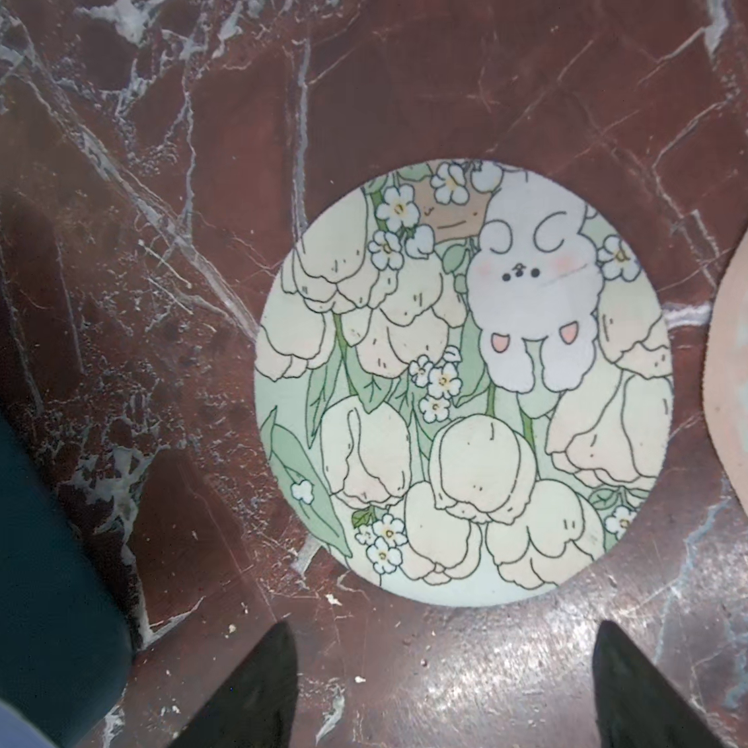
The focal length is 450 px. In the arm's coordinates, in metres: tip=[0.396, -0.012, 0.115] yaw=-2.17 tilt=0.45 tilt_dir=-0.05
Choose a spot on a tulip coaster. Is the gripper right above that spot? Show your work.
Tulip coaster: pixel (462, 385)
Spot straight below the gripper: (500, 497)
Offset right in the image ≈ -0.017 m
Offset up in the image ≈ 0.044 m
Image right, in the arm's axes = (cos(yaw), sin(yaw)) = (cos(-2.17), sin(-2.17)) = (-0.564, -0.826)
Image up, in the arm's axes = (-sin(yaw), cos(yaw)) = (0.826, -0.564)
Move = offset right * image right + offset up * image up = -0.017 * (-0.564, -0.826) + 0.044 * (0.826, -0.564) = (0.046, -0.011) m
Goal = tip + move = (0.396, -0.012) + (0.046, -0.011) = (0.442, -0.023) m
Length of the move = sqrt(0.046^2 + (-0.011)^2) = 0.047 m
Lined up (within 0.02 m)? 0.047 >= 0.02, so no
